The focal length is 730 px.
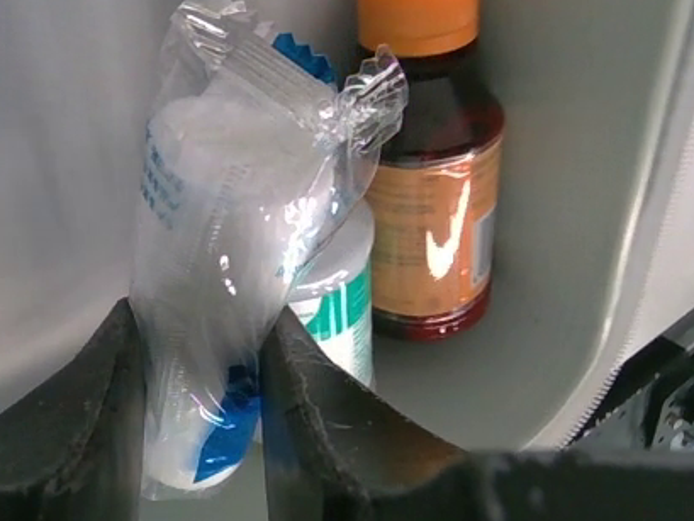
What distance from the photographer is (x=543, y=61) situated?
0.19 meters

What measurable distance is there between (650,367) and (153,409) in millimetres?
441

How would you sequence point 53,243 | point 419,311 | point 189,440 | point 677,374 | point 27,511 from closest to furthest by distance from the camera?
point 27,511, point 189,440, point 53,243, point 419,311, point 677,374

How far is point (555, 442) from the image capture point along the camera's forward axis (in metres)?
0.23

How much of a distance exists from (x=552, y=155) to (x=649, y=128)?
2.8 cm

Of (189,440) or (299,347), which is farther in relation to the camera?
(189,440)

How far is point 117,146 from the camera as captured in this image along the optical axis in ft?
0.55

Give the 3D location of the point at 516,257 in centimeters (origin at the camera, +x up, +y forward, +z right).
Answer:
(0.1, 23.2, 4.9)

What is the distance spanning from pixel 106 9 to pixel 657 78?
12.3cm

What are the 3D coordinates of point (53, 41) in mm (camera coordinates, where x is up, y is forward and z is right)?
(47, 146, -62)

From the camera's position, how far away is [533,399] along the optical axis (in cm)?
22.8

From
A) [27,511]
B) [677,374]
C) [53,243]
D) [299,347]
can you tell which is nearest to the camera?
[27,511]

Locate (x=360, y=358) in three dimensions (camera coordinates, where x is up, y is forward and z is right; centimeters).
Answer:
(-2.6, 19.8, 0.3)

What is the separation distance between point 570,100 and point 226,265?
11.5 centimetres

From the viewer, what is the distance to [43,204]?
16.2cm

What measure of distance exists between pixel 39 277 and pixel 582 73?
0.14 metres

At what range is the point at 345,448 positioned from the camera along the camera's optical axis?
7.6 centimetres

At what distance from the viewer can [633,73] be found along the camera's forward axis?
0.584ft

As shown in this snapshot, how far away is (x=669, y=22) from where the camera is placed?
0.545 ft

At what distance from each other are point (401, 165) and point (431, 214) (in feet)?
0.06

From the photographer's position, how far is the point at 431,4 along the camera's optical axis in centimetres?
17.1

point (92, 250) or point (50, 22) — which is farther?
point (92, 250)

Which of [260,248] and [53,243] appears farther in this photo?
[53,243]
